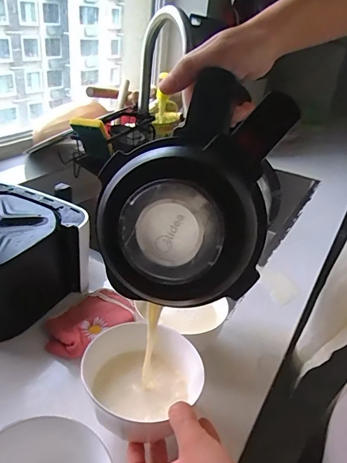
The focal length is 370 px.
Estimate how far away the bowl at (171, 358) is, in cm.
38.4
